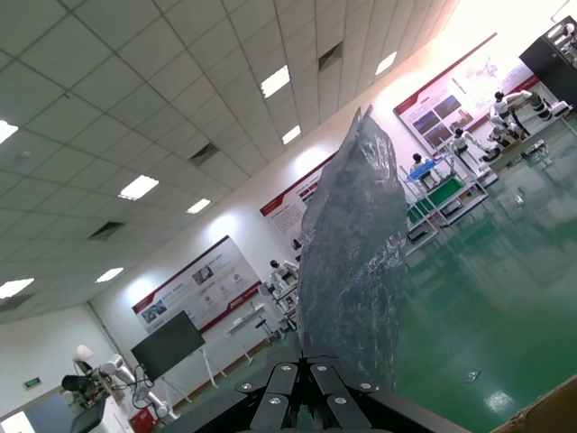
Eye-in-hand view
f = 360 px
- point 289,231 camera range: 8.1 metres
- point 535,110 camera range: 4.1 metres
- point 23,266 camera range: 5.7 metres
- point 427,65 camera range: 7.8 metres
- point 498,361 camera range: 2.2 metres
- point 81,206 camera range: 5.2 metres
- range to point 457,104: 7.5 metres
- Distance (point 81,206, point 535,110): 6.2 metres
